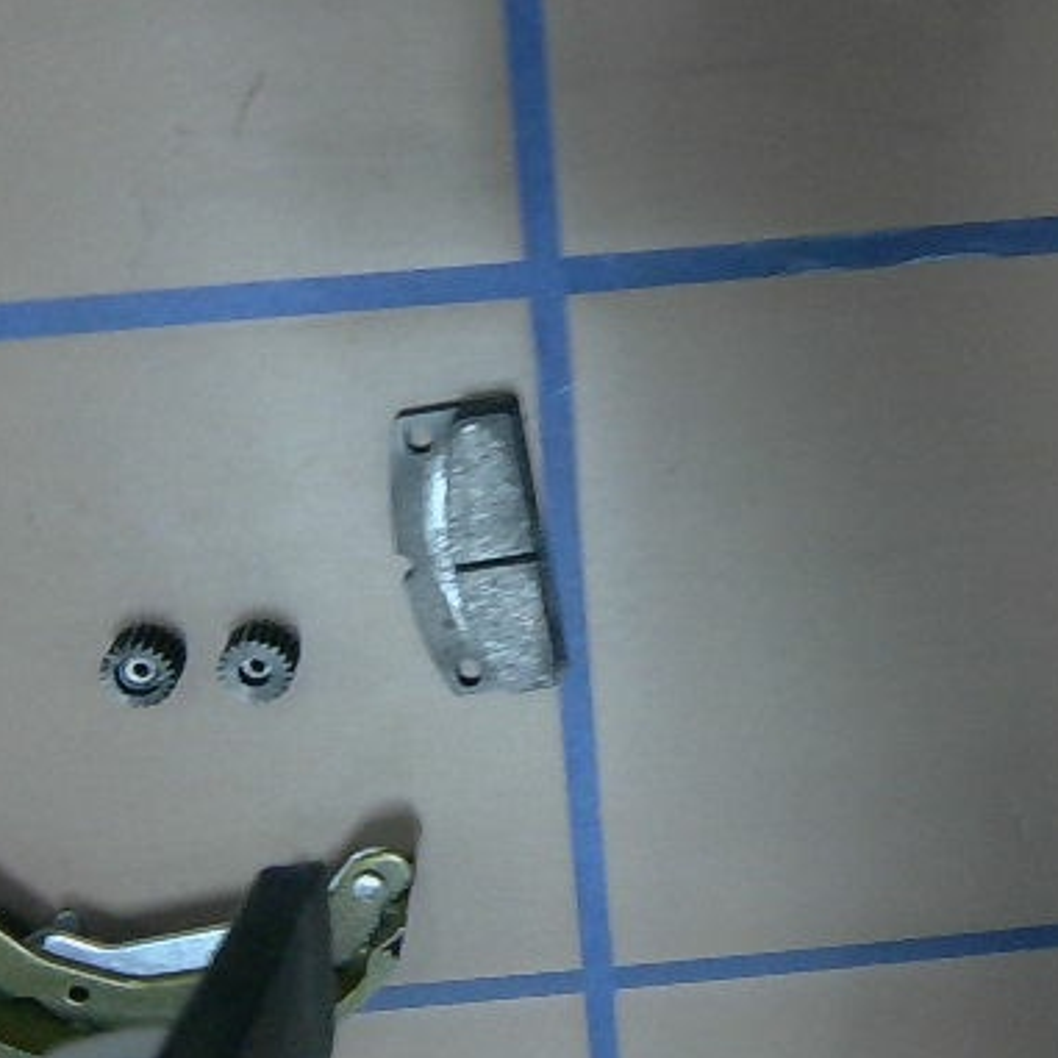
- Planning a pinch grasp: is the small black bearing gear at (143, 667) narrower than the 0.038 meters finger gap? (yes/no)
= Yes.
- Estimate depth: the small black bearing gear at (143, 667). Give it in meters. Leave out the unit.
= 0.374
